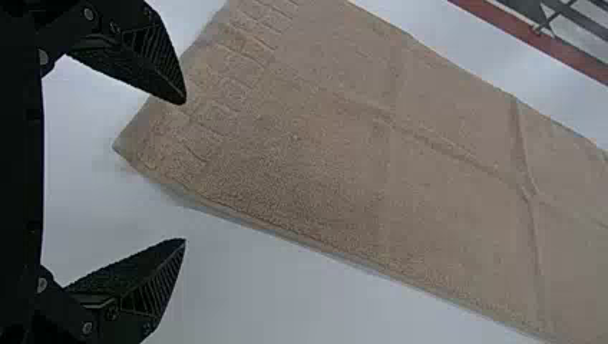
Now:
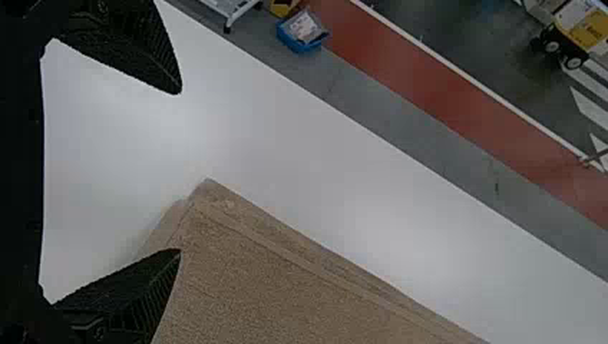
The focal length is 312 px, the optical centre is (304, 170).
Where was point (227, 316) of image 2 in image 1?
[312, 68]
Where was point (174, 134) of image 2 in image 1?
out of view
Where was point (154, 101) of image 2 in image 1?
out of view
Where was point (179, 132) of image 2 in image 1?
out of view
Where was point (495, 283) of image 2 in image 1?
[485, 60]
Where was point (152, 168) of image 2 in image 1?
out of view
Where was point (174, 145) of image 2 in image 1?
out of view
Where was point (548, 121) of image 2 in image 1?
out of view
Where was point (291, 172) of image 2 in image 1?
out of view
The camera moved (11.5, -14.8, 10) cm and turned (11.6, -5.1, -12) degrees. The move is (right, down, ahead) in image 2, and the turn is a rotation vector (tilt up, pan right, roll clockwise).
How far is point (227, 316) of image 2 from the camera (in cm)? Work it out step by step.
Match in image 1: (312, 68)
Lens distortion: small
Without the rotation = (312, 68) rotated by (-11.6, 5.1, 12) degrees = (353, 140)
Shift in y = 140 - 316 = -176 px
Pixels from centre = 140 - 170 = -30 px
Depth = (focal length * move down - pixels from centre * move ahead) / shift = (312 * (-14.8) - (-30) * 10) / (-176) = (-4617.6 - (-300)) / (-176) = -4317.6 / (-176) = 24.5 cm
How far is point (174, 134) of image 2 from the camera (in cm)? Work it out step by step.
Match in image 1: out of view, so can't triangulate
Depth by eye ~ 30.8 cm
